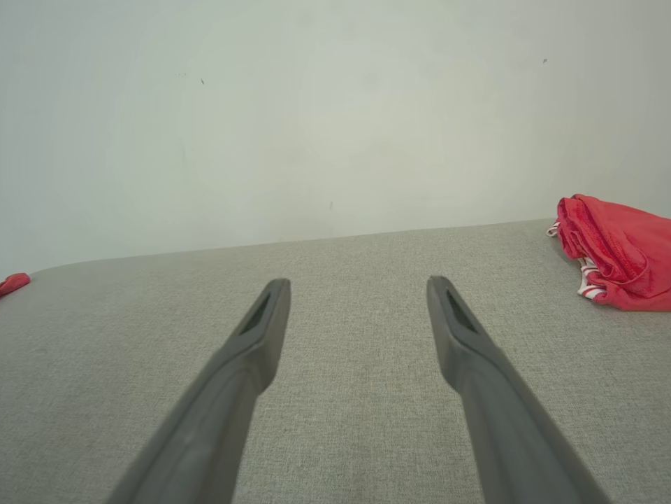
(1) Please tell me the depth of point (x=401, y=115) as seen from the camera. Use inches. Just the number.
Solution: 23.4
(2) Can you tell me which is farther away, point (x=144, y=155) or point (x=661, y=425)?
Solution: point (x=144, y=155)
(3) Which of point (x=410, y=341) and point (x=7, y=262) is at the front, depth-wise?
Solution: point (x=410, y=341)
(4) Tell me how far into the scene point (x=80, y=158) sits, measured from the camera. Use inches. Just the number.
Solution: 29.3
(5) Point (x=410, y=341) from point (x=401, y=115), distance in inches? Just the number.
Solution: 17.7
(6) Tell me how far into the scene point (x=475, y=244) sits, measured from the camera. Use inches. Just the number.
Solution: 16.0
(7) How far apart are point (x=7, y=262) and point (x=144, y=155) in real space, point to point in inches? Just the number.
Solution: 20.2
